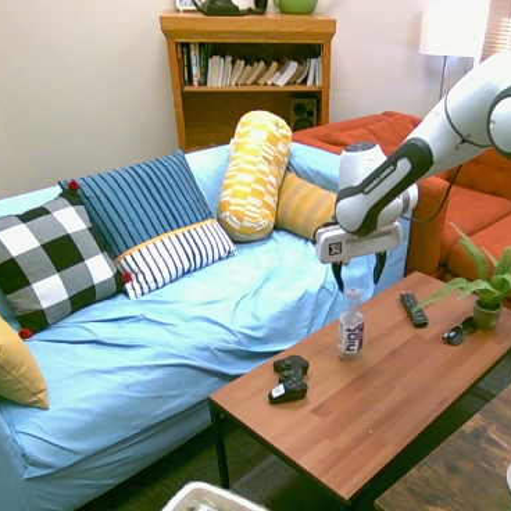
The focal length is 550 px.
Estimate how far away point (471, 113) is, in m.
0.81
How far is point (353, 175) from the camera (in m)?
1.10
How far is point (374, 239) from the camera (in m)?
1.24
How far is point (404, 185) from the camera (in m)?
0.93
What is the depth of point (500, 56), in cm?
78.4
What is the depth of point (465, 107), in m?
0.81
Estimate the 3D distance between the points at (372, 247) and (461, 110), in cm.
46.5
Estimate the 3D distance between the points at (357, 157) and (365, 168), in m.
0.03
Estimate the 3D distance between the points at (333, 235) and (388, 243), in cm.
13.8
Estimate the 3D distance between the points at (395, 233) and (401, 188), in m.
0.31
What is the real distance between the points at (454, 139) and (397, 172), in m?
0.11
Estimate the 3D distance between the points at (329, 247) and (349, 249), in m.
0.05
